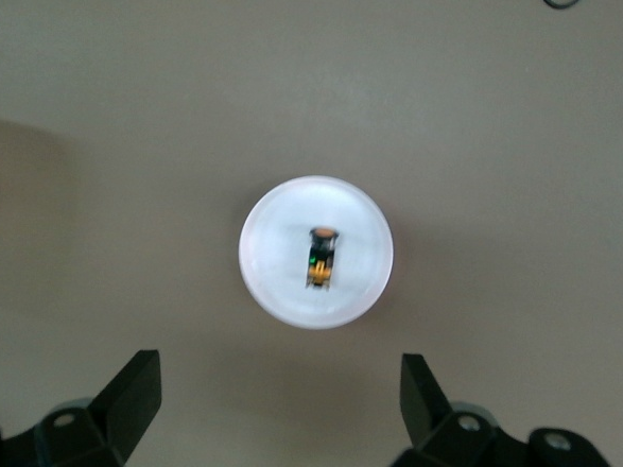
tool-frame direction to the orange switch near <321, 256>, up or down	down
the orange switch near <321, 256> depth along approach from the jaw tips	34.1 cm
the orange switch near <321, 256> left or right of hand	right
